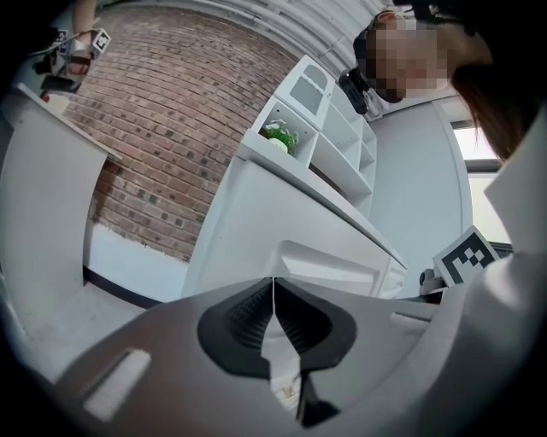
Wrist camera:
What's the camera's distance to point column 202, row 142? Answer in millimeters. Looks like 615 mm.
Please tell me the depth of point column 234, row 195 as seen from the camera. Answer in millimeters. Maybe 113 mm.
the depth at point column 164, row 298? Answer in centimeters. The depth is 52.4 cm.
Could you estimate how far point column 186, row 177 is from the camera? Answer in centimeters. Somewhere near 60.0 cm.
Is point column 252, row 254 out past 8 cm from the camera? Yep
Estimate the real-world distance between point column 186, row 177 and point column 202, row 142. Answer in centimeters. The distance is about 21.5 cm.
